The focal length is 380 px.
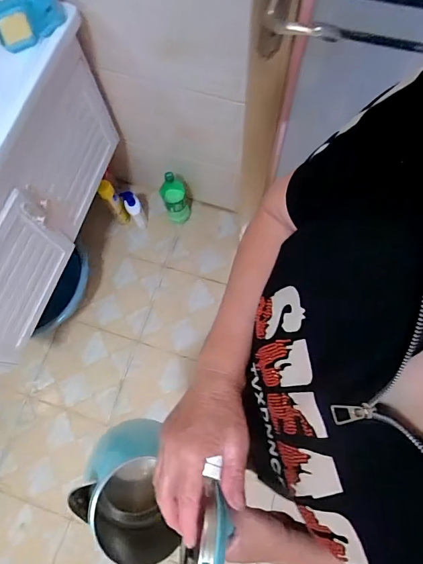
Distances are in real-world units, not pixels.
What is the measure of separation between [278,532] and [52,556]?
1.110m

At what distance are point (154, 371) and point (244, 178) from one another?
0.798 metres

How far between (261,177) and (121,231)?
0.582 metres

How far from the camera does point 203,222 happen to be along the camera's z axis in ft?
5.089

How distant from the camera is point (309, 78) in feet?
2.113

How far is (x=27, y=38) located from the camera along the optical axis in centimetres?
82.1

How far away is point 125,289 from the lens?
1.477 meters

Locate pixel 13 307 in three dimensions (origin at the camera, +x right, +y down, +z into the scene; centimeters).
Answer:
(-49.3, 6.4, 94.8)

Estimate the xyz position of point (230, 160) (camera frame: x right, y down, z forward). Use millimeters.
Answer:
(68, -432, 1348)

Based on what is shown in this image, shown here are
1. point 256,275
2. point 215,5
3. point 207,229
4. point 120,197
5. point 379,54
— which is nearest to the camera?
point 256,275

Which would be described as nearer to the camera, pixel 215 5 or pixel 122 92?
pixel 215 5

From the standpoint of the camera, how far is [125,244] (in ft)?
4.881

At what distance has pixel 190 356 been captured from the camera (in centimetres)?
140.9

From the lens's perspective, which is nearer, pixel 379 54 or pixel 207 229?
pixel 379 54

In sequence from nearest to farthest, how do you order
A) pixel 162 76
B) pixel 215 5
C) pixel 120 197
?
1. pixel 215 5
2. pixel 162 76
3. pixel 120 197

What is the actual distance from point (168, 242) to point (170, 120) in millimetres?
491

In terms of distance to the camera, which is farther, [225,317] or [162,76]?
[162,76]

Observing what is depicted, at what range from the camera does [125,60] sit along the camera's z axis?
0.957m

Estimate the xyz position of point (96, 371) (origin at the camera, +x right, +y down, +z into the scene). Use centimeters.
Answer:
(-43.3, 33.7, 142.9)

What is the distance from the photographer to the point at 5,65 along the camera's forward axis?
844 mm

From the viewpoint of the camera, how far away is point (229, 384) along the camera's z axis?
368 millimetres

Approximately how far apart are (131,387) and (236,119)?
97.4cm

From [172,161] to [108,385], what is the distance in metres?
0.847
